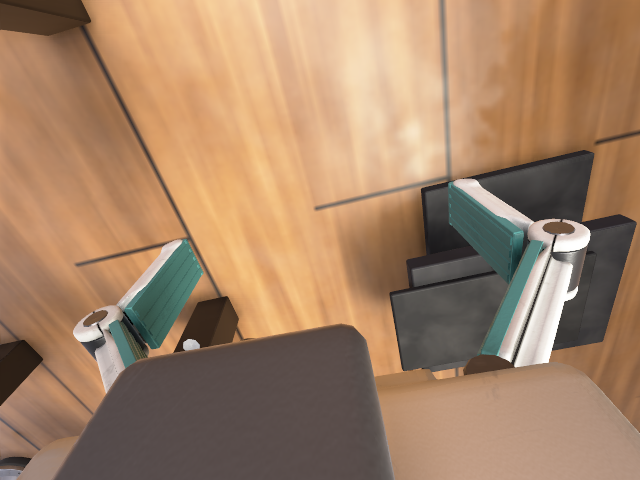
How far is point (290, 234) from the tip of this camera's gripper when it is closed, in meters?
0.167

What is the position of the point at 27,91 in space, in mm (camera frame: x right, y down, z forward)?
(-251, -127, 263)

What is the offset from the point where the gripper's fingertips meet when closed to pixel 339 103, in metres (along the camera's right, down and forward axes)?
(0.019, -0.116, 0.102)

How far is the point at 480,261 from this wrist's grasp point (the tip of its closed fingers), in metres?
0.147

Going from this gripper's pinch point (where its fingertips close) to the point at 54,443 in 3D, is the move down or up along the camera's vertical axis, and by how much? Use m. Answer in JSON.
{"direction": "down", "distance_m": 0.043}

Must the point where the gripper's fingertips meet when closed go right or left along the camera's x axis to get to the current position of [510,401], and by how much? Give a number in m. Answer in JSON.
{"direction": "right", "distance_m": 0.029}

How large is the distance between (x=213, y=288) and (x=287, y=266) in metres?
0.095

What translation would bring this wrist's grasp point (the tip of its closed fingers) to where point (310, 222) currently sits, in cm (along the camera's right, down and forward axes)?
(-0.9, -1.3, 15.7)

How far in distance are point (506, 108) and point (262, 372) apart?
1.088 ft

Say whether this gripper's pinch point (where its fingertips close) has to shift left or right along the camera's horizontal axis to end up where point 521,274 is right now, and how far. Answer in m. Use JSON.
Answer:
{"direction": "right", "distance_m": 0.061}

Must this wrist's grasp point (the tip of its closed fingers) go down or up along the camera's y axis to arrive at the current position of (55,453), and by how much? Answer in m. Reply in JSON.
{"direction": "down", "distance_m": 0.043}

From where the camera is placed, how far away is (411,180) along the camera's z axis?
0.310 m

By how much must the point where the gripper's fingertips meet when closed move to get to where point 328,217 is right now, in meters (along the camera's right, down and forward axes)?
(0.011, -0.018, 0.155)

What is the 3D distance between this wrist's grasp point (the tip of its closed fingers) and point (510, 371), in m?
0.130

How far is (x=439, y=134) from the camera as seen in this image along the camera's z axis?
289mm

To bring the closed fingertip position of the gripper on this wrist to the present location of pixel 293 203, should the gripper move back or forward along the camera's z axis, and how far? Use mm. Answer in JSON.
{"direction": "forward", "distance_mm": 146}

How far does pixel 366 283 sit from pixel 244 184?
0.182 meters

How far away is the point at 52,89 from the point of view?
10.36 inches

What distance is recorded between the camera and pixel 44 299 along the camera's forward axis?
37.0 centimetres

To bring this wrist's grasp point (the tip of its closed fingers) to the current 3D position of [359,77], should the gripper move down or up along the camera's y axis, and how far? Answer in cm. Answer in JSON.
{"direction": "up", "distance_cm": 13.4}
